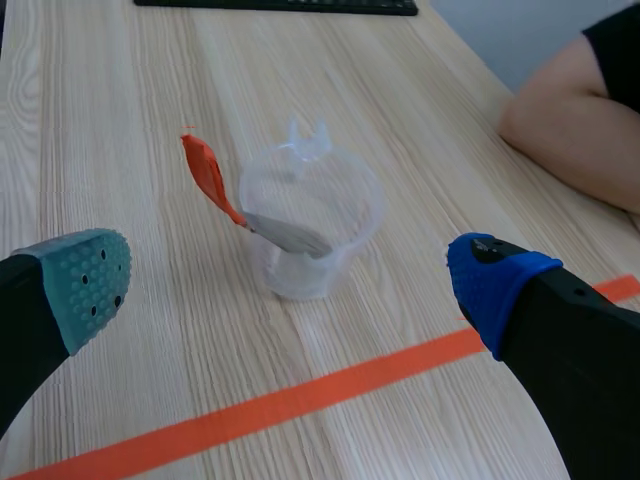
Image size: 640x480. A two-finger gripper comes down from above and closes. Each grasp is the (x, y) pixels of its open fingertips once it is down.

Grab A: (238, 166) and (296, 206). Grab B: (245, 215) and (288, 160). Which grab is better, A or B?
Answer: A

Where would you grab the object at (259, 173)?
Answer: [[341, 225], [384, 236]]

